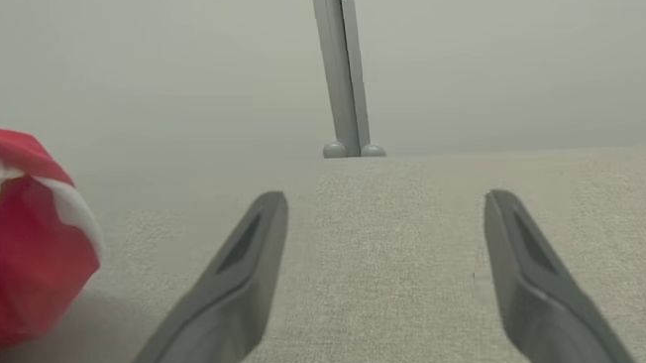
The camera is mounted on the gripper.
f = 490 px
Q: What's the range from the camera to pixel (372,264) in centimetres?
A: 31.5
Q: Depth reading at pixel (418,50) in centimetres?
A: 68.1
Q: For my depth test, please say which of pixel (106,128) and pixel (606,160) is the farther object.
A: pixel (106,128)
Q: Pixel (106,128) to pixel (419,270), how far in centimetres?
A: 74.1
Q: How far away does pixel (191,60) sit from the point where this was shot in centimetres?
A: 78.6
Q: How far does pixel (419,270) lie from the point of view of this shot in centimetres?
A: 30.3
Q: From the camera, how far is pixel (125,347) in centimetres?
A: 29.0
